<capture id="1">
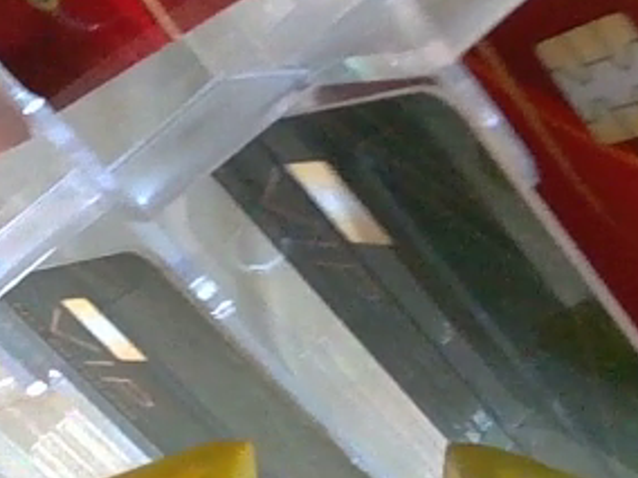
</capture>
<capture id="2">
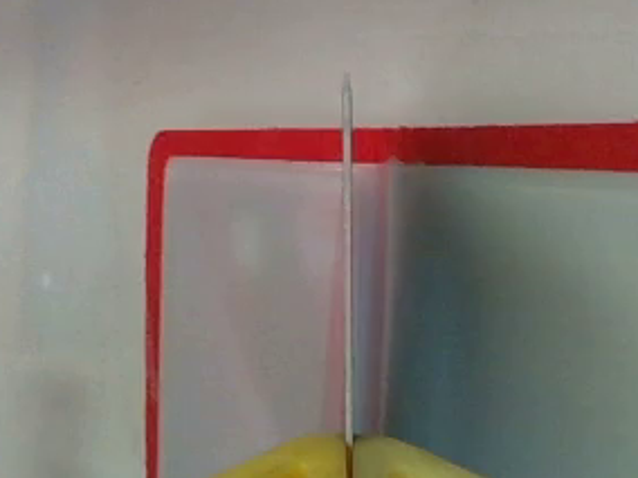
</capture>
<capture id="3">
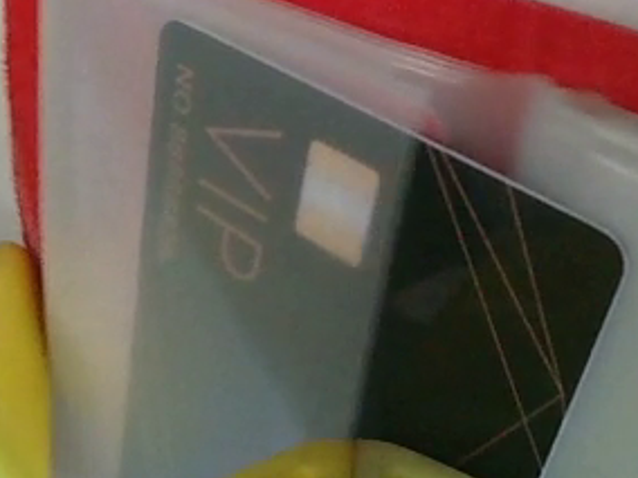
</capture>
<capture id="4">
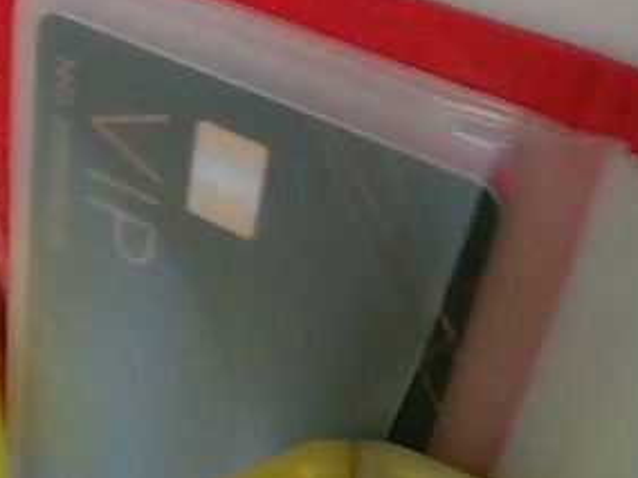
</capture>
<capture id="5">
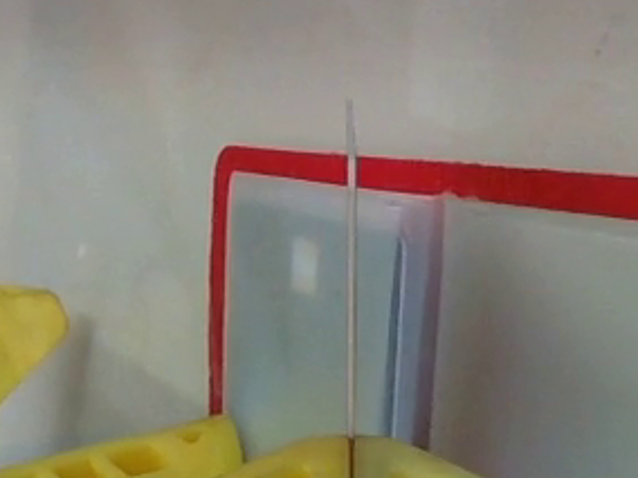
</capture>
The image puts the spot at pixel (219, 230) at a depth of 20.9 cm.
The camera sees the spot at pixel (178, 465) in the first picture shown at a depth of 8.7 cm.
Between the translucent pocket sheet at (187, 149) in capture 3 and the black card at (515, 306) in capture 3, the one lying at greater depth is the translucent pocket sheet.
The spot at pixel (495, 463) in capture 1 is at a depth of 8.6 cm.
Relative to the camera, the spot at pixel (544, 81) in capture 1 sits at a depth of 7.1 cm.
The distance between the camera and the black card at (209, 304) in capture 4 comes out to 9.6 cm.
